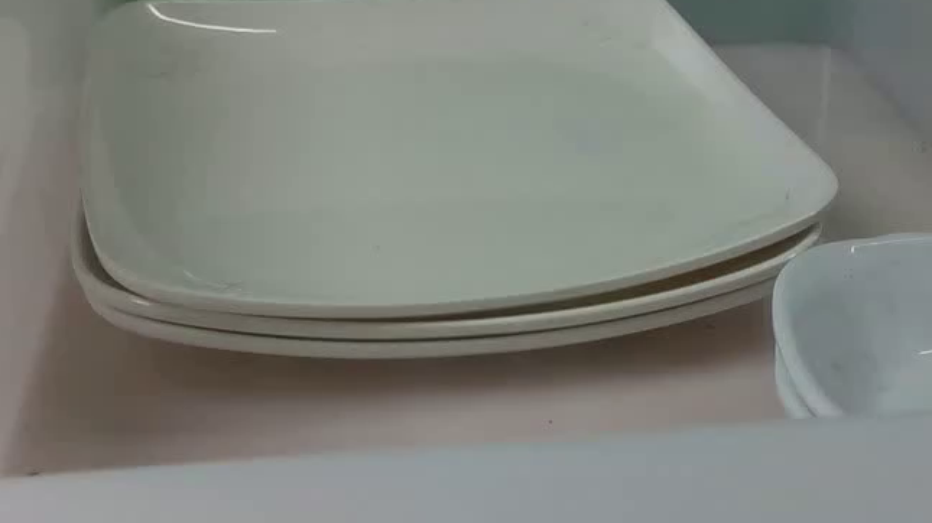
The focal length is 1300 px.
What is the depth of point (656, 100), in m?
0.51
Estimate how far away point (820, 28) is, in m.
0.63
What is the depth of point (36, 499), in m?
0.15
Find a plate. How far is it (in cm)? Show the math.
Position in the image: (468, 150)
Edges: (83, 173), (784, 124)
Apparent size = sqrt((784 - 83)^2 + (173 - 124)^2) = 703 px
Actual size ≈ 24.0 cm
Distance from the camera = focal length * actual size / apparent size = 1300 * 24.0 / 703 = 44.4 cm
